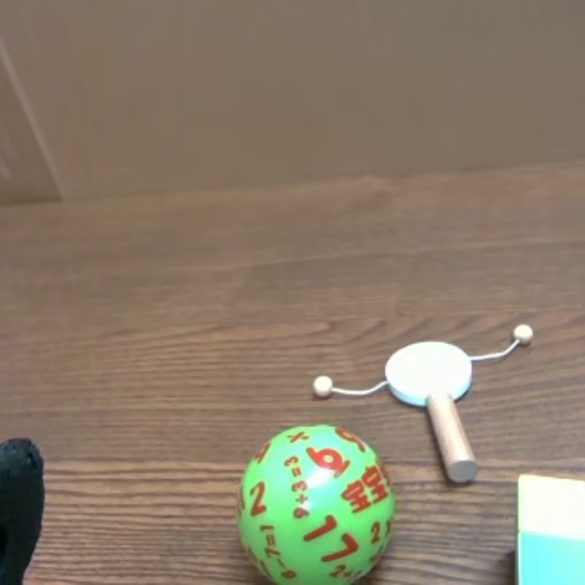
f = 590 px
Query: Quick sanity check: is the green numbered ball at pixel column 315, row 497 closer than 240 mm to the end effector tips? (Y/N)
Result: Y
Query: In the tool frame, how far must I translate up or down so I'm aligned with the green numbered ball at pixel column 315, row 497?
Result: 102 mm down
